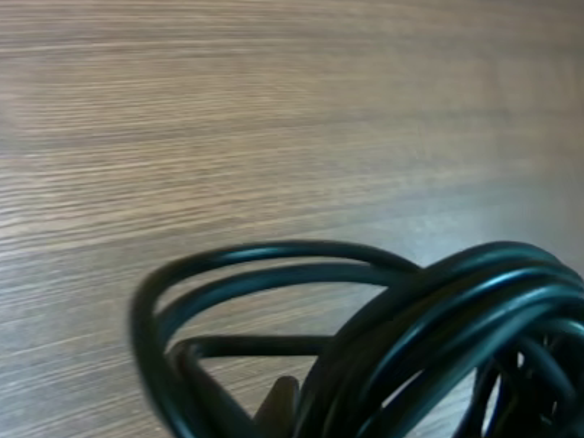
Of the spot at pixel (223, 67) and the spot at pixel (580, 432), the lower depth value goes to the spot at pixel (580, 432).
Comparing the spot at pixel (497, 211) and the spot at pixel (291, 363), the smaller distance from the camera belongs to the spot at pixel (291, 363).
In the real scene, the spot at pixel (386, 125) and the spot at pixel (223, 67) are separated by 11.6 centimetres, point to point.
